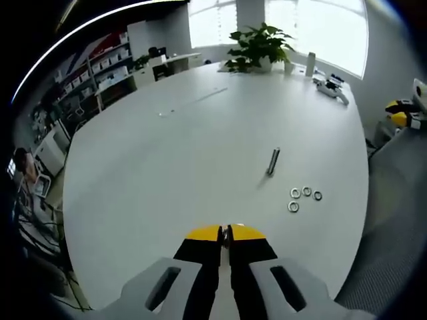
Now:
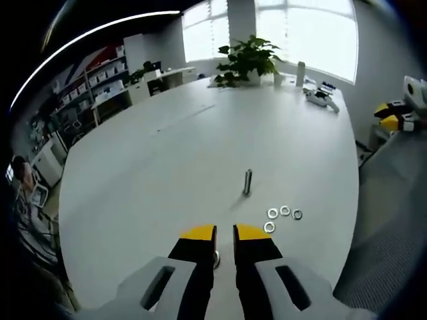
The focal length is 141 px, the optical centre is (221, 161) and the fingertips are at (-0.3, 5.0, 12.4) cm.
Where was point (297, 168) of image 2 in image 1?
[314, 152]
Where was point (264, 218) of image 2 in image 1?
[287, 197]
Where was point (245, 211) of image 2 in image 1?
[269, 191]
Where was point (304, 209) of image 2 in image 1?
[323, 190]
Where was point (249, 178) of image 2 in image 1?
[275, 156]
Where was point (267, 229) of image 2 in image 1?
[291, 208]
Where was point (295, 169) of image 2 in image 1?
[312, 153]
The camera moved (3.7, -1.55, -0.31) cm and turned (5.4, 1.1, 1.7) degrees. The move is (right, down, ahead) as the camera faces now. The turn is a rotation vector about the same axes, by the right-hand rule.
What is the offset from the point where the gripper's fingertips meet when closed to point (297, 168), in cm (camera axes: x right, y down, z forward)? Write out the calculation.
Same point in image 1: (314, 152)
Lens distortion: too large to triangulate
Depth ≈ 27.8 cm
Right of the camera ≈ 16.7 cm
Down from the camera ≈ 1.4 cm
Offset = (right, down, depth) - fingertips = (16.7, 1.4, 27.8) - (-0.3, 5.0, 12.4) = (17.0, -3.6, 15.4) cm
Between the fingers? no
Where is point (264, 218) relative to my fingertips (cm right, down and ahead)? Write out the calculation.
Same point in image 1: (287, 197)
Lens distortion: too large to triangulate
Depth ≈ 20.7 cm
Right of the camera ≈ 6.8 cm
Down from the camera ≈ 9.0 cm
Offset = (right, down, depth) - fingertips = (6.8, 9.0, 20.7) - (-0.3, 5.0, 12.4) = (7.1, 4.0, 8.3) cm
Between the fingers? no
